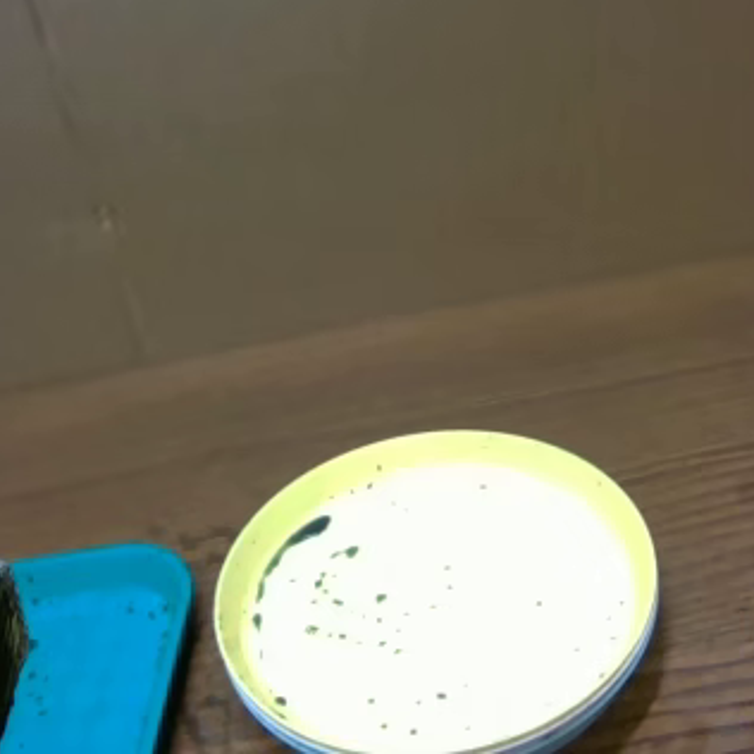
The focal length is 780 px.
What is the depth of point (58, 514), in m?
0.461
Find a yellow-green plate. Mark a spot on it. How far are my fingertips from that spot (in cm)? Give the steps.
Where the fingertips would meet: at (387, 606), depth ≈ 9.5 cm
Yellow-green plate: at (435, 590), depth ≈ 33.5 cm
Ahead = object depth − fingertip depth = 33.5 − 9.5 = 24.0 cm
Right of the fingertips ≈ 2.0 cm
Down from the fingertips ≈ 8.2 cm
Total distance = √(ahead² + right² + down²) = √(24.0² + 2.0² + 8.2²) = 25.4 cm
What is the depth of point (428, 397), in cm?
50.9
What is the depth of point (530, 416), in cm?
46.7
